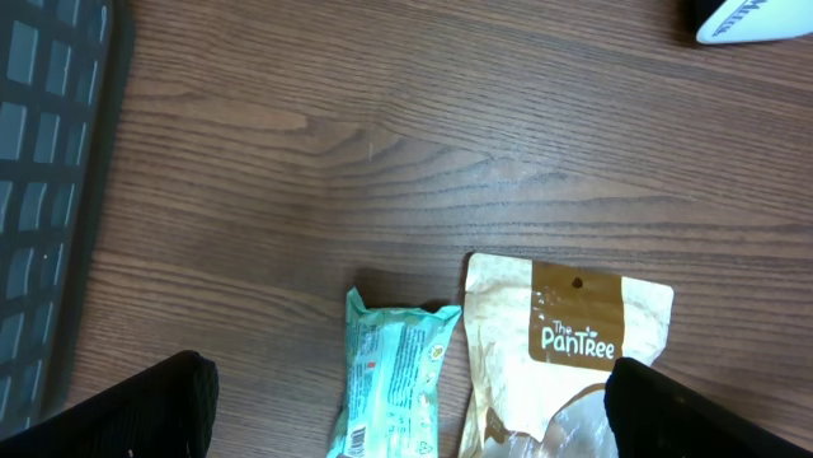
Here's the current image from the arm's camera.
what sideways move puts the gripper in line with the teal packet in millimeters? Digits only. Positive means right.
-13
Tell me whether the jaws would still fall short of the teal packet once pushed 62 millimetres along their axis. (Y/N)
Y
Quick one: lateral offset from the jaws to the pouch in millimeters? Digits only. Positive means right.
+100
